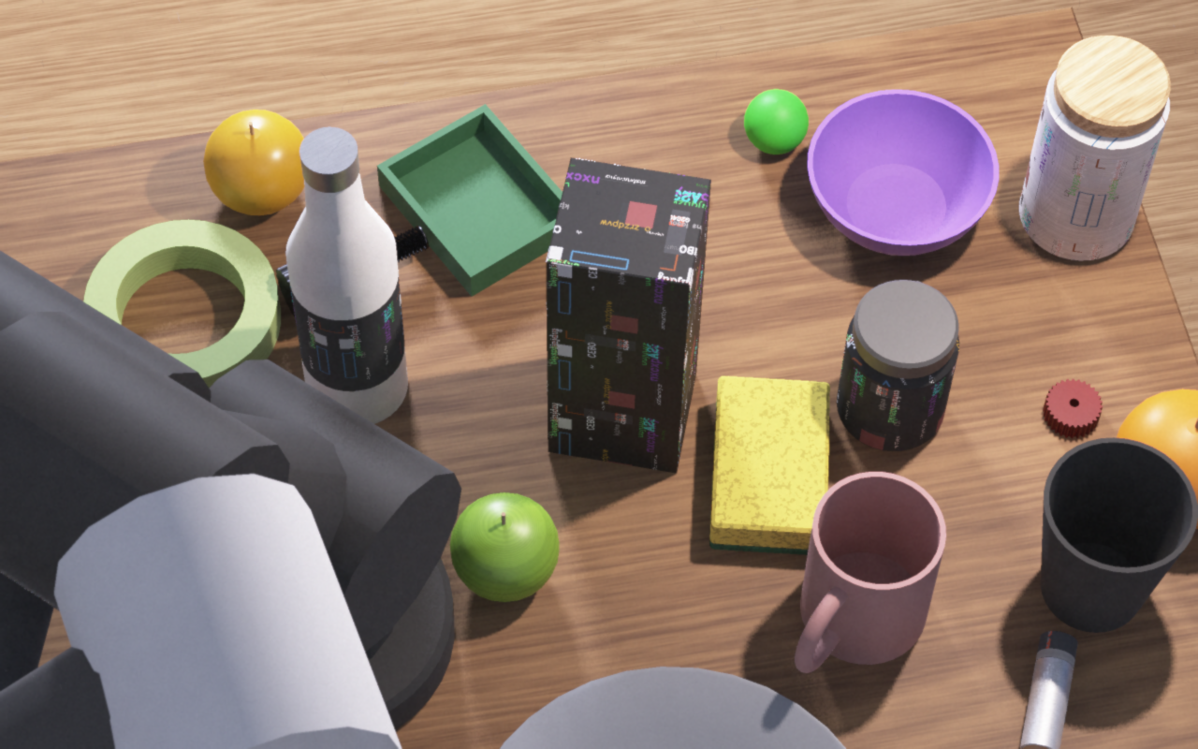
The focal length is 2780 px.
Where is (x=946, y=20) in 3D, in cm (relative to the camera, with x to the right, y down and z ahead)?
(34.5, -35.2, 275.6)

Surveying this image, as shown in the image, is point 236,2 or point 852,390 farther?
point 236,2

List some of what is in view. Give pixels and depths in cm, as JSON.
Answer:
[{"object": "sponge", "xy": [768, 463], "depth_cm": 157.4}]

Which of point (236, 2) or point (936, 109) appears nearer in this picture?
point (936, 109)

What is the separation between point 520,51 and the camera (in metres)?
2.729

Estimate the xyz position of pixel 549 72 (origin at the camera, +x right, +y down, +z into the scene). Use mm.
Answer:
(-48, -295, 2716)

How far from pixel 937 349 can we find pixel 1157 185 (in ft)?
3.872

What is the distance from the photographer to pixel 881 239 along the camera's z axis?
1.637m

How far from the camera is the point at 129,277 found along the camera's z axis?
1.650 meters

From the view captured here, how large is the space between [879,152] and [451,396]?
1.021 feet

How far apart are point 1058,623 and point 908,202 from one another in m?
0.292

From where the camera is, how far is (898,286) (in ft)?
5.113

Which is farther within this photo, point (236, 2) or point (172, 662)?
point (236, 2)

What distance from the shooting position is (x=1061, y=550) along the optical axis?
1.481 metres

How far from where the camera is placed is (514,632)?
1549mm

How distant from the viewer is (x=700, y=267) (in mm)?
1502

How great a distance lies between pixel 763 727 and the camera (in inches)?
59.20
